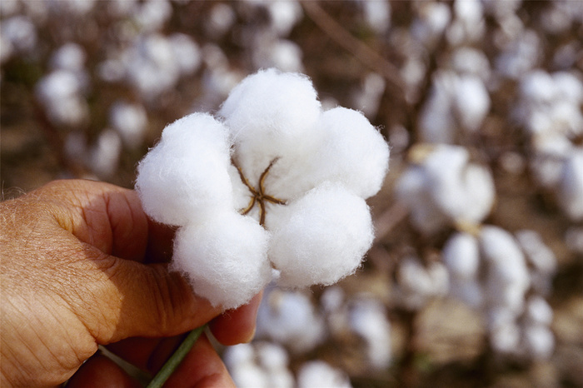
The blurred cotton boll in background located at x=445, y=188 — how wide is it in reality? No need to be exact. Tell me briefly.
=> Something like 70 mm.
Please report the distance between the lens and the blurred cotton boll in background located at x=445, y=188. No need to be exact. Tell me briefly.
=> Maybe 412 mm.
